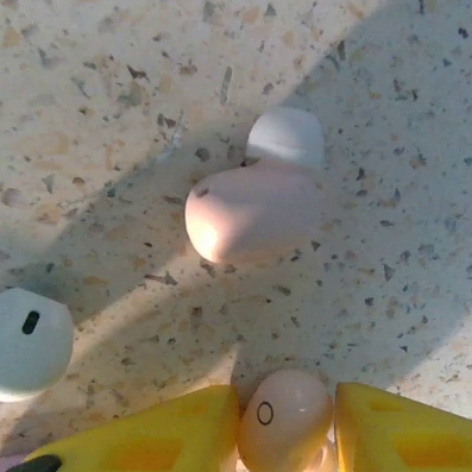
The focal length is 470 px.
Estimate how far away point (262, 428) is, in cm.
8.5
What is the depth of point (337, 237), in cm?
8.9
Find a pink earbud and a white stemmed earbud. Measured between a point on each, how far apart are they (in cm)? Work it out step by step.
Pink earbud: pixel (282, 421), depth ≈ 8.4 cm
White stemmed earbud: pixel (8, 345), depth ≈ 6.6 cm
Offset in the image plane ≈ 4.3 cm
Depth offset = 8.4 - 6.6 = 1.8 cm
Total distance = sqrt(offset in the image plane^2 + depth offset^2) = sqrt(4.3^2 + 1.8^2) = 4.7 cm
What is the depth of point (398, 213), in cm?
9.1
